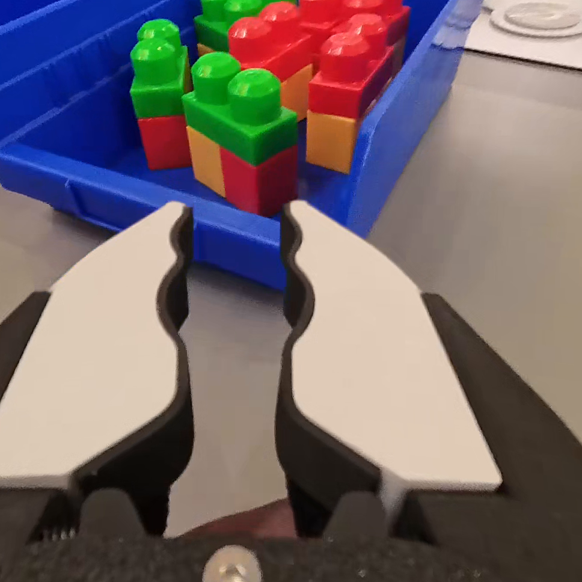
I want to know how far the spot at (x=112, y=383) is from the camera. Roughly 7.4 cm.
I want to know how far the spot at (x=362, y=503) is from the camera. Roughly 6.4 cm.
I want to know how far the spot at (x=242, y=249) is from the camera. Roughly 20.1 cm.
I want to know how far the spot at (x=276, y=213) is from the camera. Roughly 28.1 cm.
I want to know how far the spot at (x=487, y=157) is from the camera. Roughly 32.2 cm.
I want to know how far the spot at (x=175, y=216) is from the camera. Roughly 11.3 cm.
